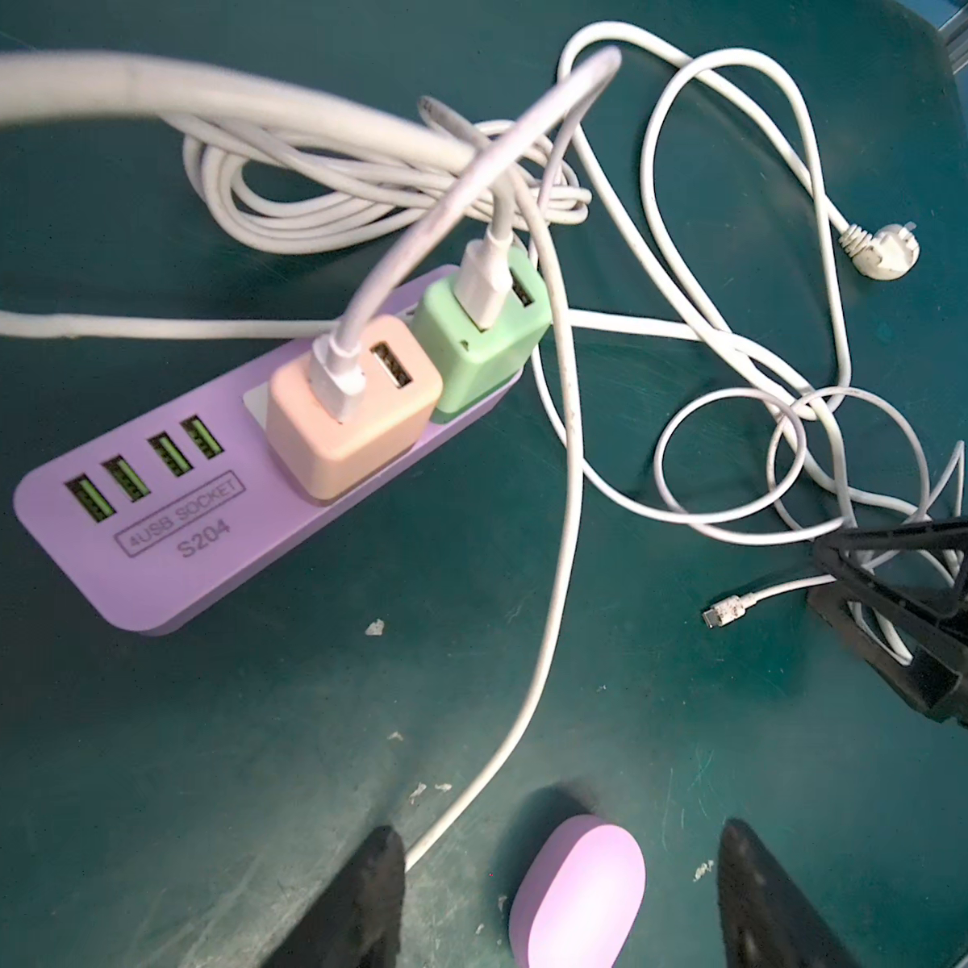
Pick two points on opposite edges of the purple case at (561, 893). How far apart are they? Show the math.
Actual size ≈ 4.5 cm
Endpoints: (523, 877), (632, 923)
Size in pixels = √((632 − 523)² + (923 − 877)²) = 118 px
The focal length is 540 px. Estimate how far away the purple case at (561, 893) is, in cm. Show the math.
Distance = focal length × actual size ÷ size in pixels = 540 × 4.5 ÷ 118 = 20.6 cm
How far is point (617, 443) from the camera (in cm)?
26.8
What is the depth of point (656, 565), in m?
0.268
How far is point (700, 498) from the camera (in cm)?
28.9
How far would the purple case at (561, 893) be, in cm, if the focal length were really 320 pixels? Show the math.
Distance = focal length × actual size ÷ size in pixels = 320 × 4.5 ÷ 118 = 12.2 cm
